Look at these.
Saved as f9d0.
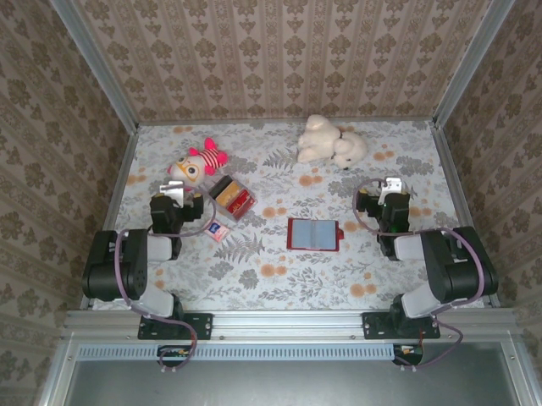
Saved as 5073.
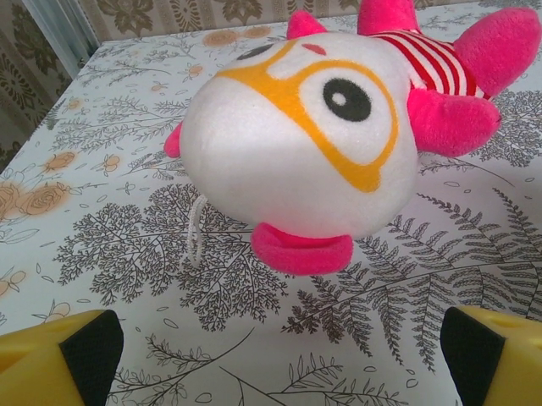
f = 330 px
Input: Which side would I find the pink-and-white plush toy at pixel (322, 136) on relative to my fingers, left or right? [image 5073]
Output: right
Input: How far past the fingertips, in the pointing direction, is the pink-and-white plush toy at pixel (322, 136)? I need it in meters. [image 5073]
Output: about 0.053 m
